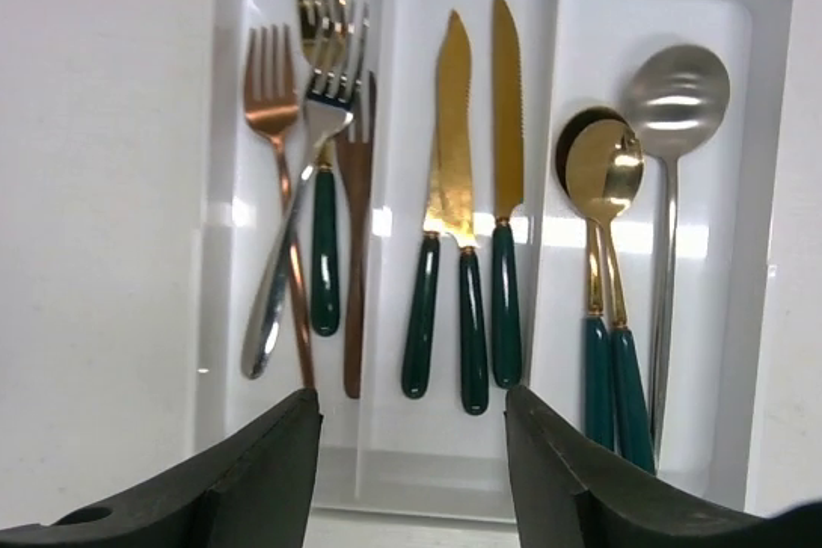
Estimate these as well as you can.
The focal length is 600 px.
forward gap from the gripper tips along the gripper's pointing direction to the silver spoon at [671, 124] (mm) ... 174
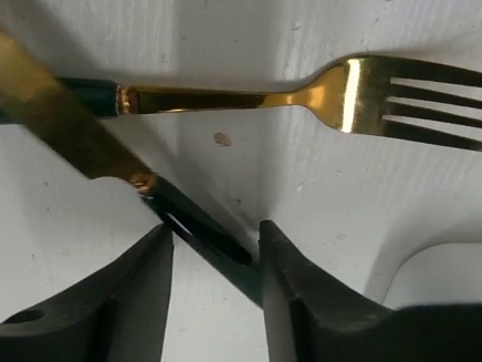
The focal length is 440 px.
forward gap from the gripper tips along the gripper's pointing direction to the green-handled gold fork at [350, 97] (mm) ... 14
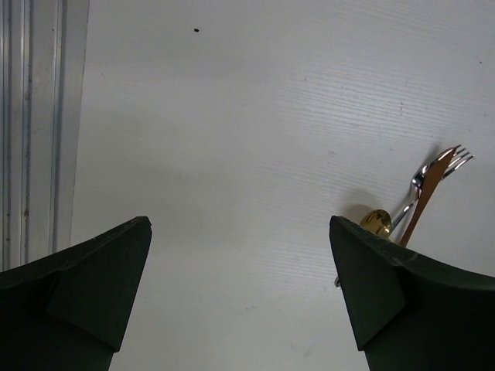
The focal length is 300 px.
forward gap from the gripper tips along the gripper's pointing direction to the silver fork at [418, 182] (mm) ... 123
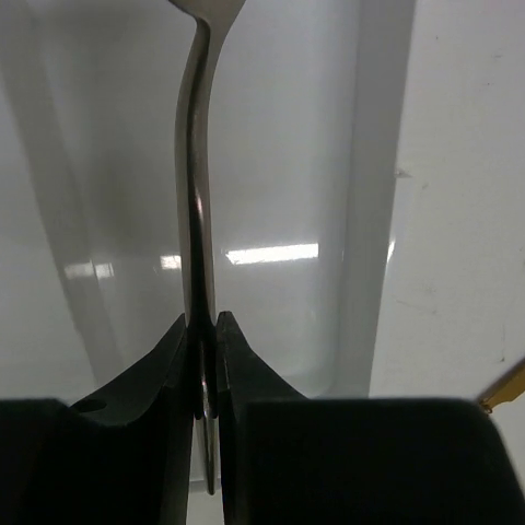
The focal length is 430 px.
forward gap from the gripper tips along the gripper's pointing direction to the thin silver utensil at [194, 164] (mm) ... 36
